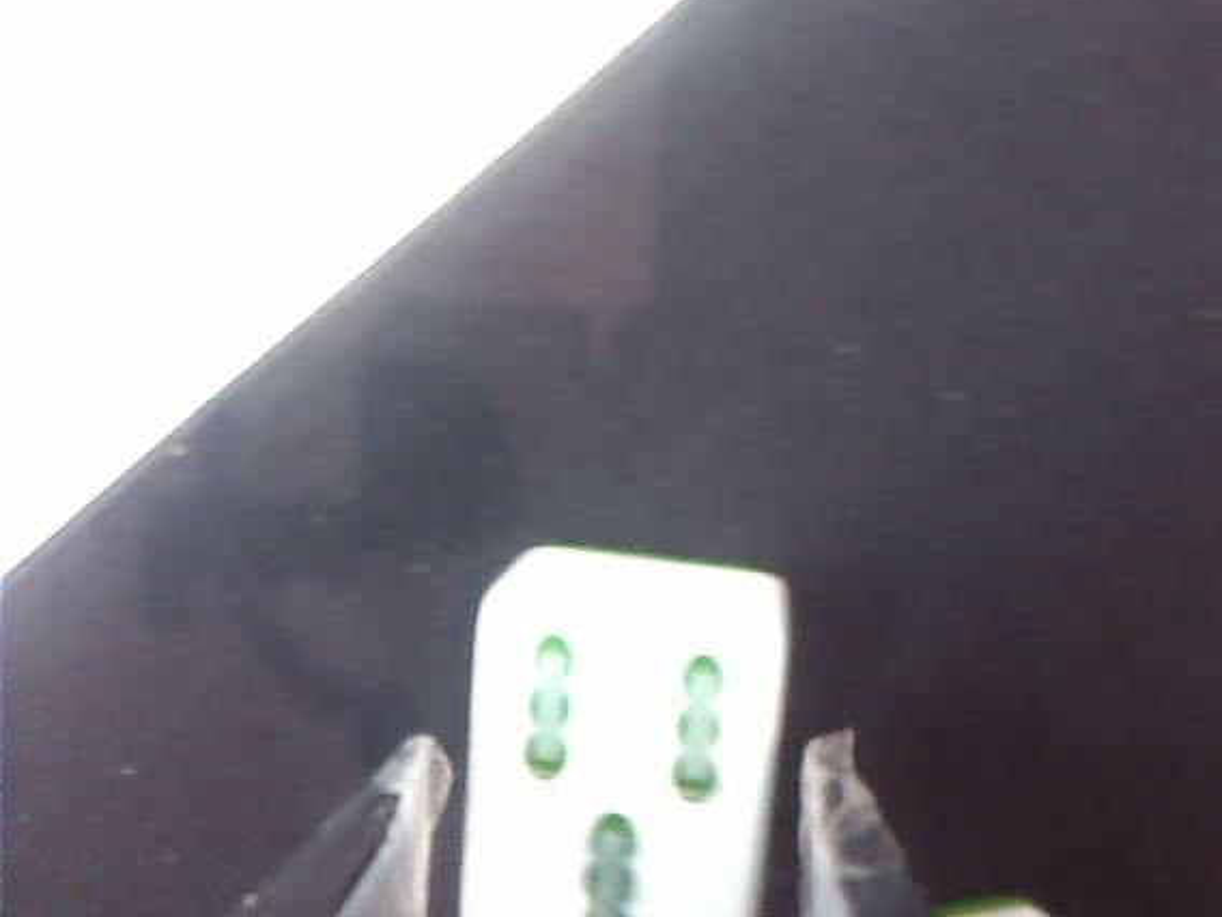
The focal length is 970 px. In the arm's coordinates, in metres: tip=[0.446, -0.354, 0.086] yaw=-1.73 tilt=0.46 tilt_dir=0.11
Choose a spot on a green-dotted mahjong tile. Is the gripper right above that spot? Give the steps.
Green-dotted mahjong tile: at (629, 711)
Going straight down, the gripper lands at: (637, 740)
Gap right in the image: about -0.001 m
Gap up in the image: about 0.004 m
Image right, in the arm's axes = (cos(yaw), sin(yaw)) = (cos(-1.73), sin(-1.73)) = (-0.159, -0.987)
Image up, in the arm's axes = (-sin(yaw), cos(yaw)) = (0.987, -0.159)
Move = gap right * image right + gap up * image up = -0.001 * (-0.159, -0.987) + 0.004 * (0.987, -0.159) = (0.004, 0.000) m
Goal = tip + move = (0.446, -0.354) + (0.004, 0.000) = (0.450, -0.354) m
Length of the move = sqrt(0.004^2 + 0.000^2) = 0.004 m
Lined up (within 0.02 m)? 0.004 < 0.02, so yes
